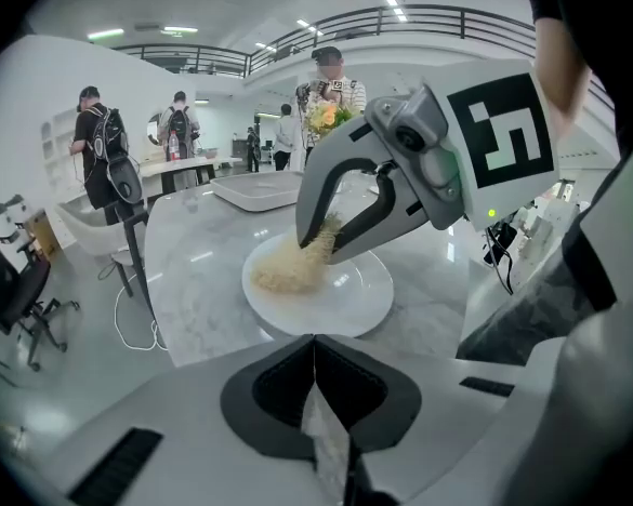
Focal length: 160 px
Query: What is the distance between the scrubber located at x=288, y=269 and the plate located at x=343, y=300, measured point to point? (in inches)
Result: 2.3 in.
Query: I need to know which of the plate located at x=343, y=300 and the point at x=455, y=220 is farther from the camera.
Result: The plate located at x=343, y=300.
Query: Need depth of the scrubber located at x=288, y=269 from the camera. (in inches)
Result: 5.2 in.
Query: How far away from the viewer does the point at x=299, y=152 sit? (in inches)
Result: 94.2 in.
